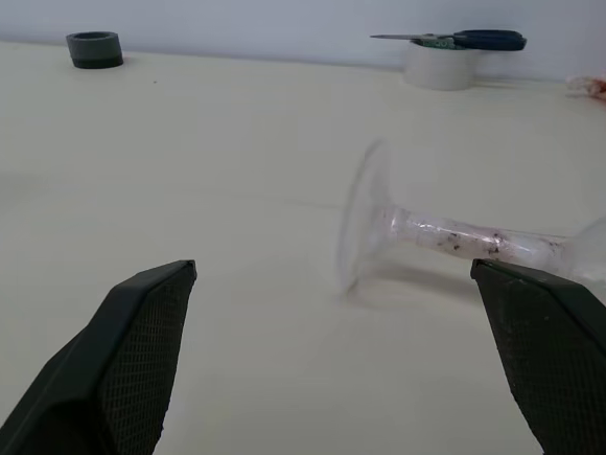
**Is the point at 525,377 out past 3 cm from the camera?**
Yes.

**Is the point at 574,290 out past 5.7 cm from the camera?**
Yes.

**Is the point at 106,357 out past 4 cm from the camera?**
Yes.

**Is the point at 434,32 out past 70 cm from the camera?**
No.

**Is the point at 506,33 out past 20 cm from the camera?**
Yes.

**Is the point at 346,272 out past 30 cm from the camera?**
No.

